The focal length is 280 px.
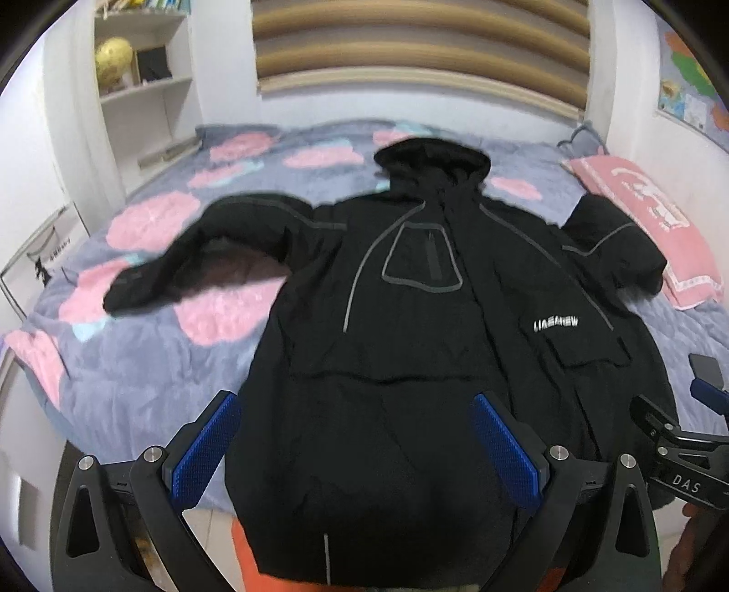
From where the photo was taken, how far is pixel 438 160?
58.5 cm

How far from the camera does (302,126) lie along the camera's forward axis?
0.96m

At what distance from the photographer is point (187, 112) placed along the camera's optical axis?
861 mm

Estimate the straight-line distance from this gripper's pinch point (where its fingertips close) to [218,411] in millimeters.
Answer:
64

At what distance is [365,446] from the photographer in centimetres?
19.7

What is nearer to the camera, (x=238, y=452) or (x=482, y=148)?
(x=238, y=452)

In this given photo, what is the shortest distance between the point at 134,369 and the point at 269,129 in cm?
107.1

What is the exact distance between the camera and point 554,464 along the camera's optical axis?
0.06m

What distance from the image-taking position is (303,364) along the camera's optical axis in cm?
24.6

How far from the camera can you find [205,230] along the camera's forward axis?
1.009 ft

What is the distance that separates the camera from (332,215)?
0.44 metres

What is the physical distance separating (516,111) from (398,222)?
0.95 metres

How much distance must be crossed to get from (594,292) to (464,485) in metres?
0.34

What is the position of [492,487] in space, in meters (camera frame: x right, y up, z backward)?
(0.103, -0.134, -0.168)

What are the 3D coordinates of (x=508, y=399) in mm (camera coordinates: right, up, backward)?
(131, -76, -213)

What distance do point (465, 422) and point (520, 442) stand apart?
0.14m

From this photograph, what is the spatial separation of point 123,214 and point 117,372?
0.60 metres

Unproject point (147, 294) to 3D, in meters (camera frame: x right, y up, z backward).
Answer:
(-0.282, 0.023, -0.308)

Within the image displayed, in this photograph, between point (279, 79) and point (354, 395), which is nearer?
point (354, 395)

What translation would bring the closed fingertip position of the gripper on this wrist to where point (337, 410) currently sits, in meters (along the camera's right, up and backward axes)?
(-0.015, -0.044, -0.085)

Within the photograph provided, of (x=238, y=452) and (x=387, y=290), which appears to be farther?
(x=387, y=290)

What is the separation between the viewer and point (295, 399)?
224 millimetres

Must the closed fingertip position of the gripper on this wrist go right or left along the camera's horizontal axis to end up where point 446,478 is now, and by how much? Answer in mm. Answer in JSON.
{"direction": "right", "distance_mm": 67}

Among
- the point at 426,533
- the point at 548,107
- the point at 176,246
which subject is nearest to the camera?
the point at 426,533

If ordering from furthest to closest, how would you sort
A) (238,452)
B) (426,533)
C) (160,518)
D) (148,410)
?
(148,410) → (238,452) → (426,533) → (160,518)

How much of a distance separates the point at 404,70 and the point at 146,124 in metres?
1.02

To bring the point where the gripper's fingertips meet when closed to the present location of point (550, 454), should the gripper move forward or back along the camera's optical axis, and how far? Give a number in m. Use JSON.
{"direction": "back", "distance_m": 0.068}
